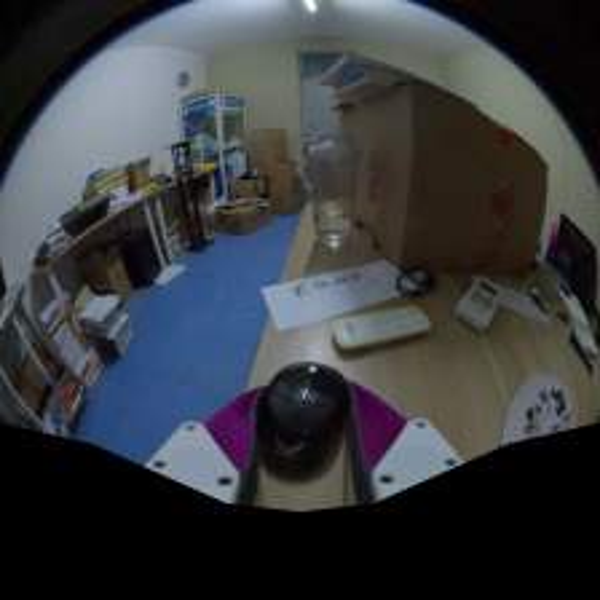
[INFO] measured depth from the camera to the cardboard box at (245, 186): 2688 mm
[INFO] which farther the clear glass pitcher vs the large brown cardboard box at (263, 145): the large brown cardboard box
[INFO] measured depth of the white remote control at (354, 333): 244 mm
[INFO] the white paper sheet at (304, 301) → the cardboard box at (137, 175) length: 2291 mm
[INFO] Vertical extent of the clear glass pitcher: 205 mm
